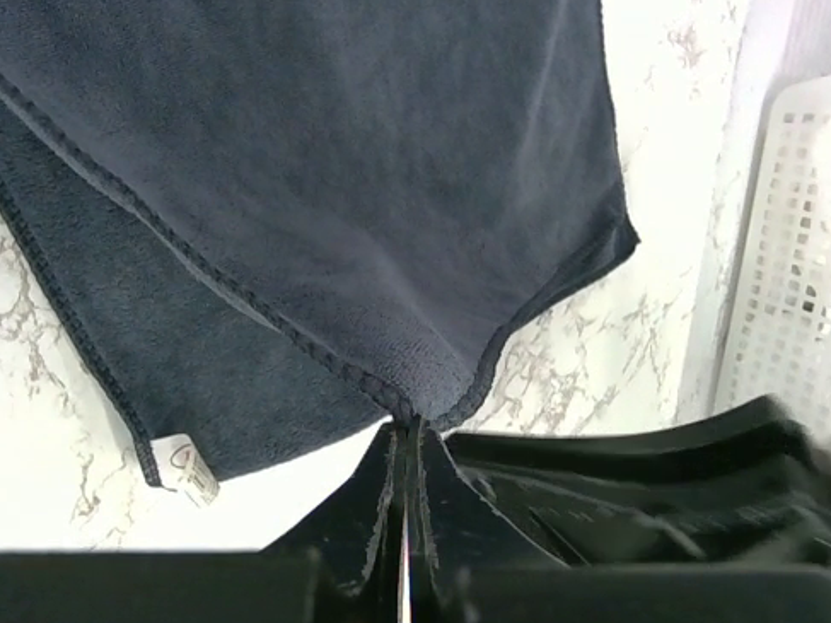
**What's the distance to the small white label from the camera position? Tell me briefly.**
About 24.4 centimeters.

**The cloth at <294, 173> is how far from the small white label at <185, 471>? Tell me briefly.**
roughly 11.7 centimeters

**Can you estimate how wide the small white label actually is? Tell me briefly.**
Roughly 1.7 centimeters.

